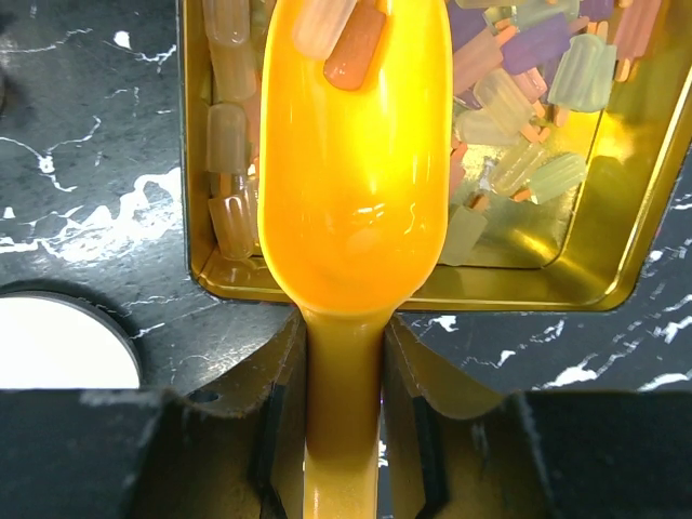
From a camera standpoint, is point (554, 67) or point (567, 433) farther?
point (554, 67)

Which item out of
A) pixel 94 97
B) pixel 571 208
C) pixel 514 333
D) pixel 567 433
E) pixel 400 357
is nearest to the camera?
pixel 567 433

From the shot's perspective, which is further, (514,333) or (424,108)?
(514,333)

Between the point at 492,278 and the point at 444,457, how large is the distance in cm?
15.0

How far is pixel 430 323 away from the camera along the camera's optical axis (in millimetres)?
225

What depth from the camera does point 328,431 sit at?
0.402 feet

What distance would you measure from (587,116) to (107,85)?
20.1cm

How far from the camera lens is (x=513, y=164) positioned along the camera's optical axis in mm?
188

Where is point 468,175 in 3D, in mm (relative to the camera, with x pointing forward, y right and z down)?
(189, 53, -40)

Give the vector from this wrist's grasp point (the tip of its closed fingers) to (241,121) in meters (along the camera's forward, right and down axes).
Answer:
(0.019, -0.042, -0.076)

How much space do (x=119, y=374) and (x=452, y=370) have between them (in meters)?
0.17

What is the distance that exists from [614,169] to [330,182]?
0.14 metres

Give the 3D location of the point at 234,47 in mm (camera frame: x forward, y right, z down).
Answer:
(160, -44, -83)

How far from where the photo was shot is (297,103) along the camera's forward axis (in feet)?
0.40

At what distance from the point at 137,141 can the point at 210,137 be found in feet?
0.10

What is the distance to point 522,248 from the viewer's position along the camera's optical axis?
212 mm

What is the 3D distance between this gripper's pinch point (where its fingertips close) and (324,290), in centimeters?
3.3

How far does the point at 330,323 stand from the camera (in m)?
0.12

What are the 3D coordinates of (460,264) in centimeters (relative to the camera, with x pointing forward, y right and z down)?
(20.7, 5.4, 0.0)

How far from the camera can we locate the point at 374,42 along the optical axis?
0.12 metres

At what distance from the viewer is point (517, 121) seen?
7.10 inches

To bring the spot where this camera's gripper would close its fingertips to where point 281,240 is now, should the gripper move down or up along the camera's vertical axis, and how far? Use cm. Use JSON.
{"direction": "up", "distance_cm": 2.6}

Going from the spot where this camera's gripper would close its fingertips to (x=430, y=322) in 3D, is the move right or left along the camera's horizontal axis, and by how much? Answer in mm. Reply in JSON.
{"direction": "right", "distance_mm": 45}

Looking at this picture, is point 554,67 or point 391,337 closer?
point 391,337

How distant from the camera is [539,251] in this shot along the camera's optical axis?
0.21m

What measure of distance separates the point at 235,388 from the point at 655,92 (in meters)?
0.19

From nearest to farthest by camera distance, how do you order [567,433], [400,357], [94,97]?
[567,433] → [400,357] → [94,97]
